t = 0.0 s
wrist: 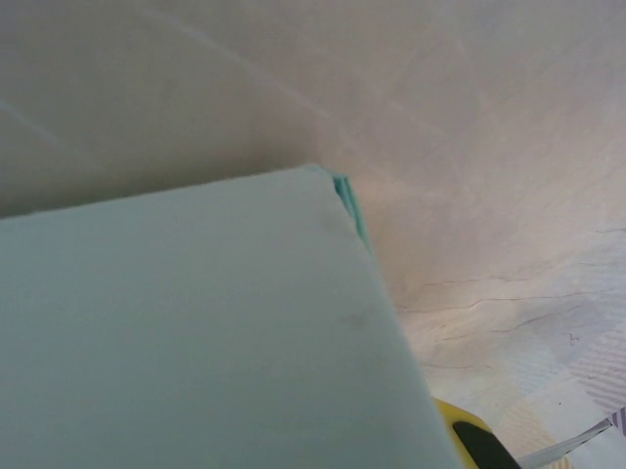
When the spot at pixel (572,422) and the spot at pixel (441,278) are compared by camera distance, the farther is the spot at pixel (572,422).
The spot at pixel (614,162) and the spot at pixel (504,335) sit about 6.7 centimetres from each other.
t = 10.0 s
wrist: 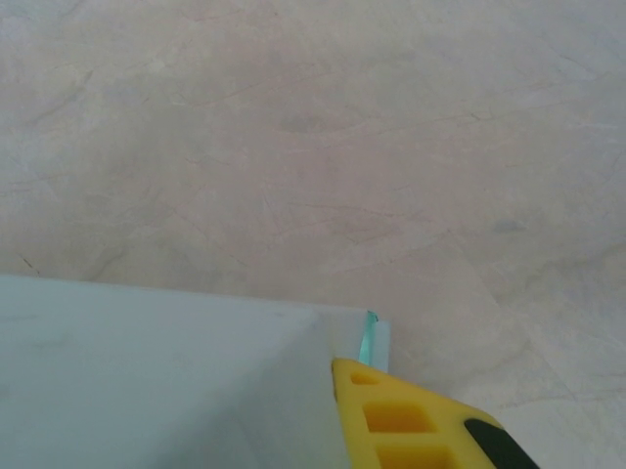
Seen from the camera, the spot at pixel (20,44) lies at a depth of 29.9 centimetres.
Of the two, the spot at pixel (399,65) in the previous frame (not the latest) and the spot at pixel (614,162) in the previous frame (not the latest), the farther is the spot at pixel (614,162) in the previous frame (not the latest).
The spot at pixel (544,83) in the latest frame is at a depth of 19.4 centimetres.
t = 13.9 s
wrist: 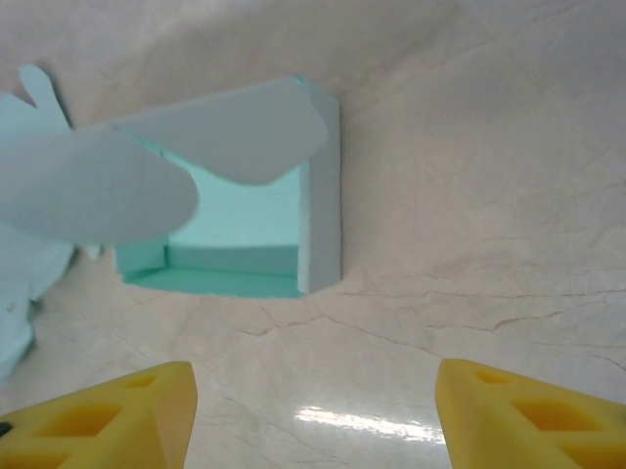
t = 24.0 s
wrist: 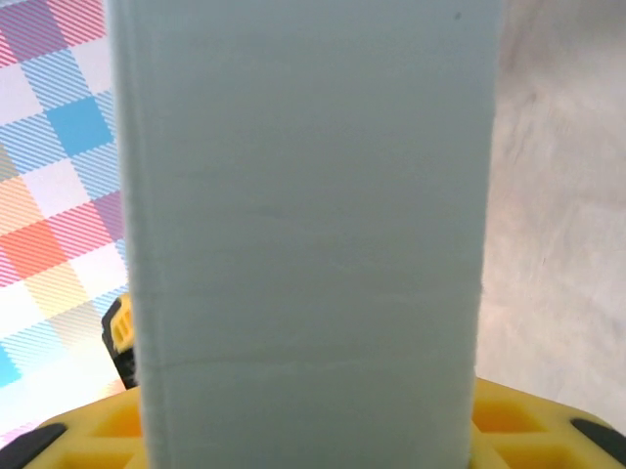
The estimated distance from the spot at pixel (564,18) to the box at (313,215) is 14.0 centimetres.
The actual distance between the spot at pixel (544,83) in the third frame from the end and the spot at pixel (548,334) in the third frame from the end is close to 12.6 centimetres.
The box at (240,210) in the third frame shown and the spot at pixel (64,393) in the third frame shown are 29.0 centimetres apart.
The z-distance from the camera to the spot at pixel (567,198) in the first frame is 8.2 centimetres.
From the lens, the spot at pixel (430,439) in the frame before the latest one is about 19.5 centimetres away.
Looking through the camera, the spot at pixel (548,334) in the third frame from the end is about 16.4 centimetres away.
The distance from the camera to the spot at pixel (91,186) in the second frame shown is 24.4 centimetres.
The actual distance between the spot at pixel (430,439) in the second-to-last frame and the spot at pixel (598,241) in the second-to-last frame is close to 12.3 centimetres.
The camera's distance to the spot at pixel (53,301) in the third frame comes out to 38.0 centimetres.
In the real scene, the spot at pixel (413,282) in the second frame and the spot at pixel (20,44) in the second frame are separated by 34.5 centimetres, point to point.
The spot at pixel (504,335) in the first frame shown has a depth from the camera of 12.5 centimetres.
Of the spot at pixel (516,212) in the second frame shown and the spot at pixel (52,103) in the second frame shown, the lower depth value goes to the spot at pixel (516,212) in the second frame shown.
